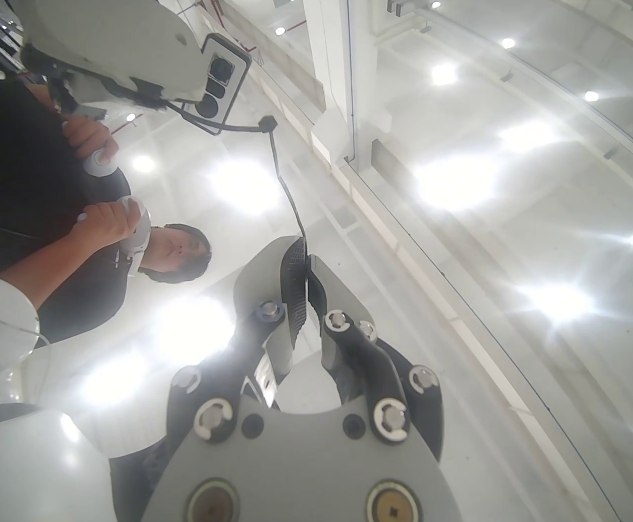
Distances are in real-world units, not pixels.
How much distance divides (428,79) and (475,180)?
2027 mm

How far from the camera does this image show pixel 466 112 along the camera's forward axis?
3824 mm

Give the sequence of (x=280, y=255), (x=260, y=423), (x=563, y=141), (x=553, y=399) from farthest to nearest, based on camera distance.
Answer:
1. (x=553, y=399)
2. (x=563, y=141)
3. (x=280, y=255)
4. (x=260, y=423)

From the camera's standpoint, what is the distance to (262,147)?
244.16 inches

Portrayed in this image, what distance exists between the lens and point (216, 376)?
0.230ft

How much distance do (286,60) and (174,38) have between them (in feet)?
24.008

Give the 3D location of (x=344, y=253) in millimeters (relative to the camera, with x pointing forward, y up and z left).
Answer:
(5127, 155, -594)

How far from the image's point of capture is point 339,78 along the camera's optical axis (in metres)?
4.275

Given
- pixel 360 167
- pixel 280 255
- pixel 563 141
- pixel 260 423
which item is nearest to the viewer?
pixel 260 423

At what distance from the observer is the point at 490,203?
12.175 feet

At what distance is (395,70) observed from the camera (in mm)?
4504

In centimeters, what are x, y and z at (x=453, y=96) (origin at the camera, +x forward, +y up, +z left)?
(391.4, 275.8, -229.9)

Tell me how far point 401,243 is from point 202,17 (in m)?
7.462

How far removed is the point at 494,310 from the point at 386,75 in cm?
488.5

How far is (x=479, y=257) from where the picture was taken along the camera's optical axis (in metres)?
4.051

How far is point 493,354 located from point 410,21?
5.548m

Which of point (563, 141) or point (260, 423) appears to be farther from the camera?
point (563, 141)

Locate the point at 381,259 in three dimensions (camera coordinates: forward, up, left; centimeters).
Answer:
(511.1, 3.8, -136.0)

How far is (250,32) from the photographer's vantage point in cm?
571.3

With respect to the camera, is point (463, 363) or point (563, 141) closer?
point (563, 141)

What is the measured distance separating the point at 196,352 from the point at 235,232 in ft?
8.624

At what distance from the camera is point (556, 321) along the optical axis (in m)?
3.406

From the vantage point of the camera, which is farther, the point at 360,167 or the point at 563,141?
the point at 360,167
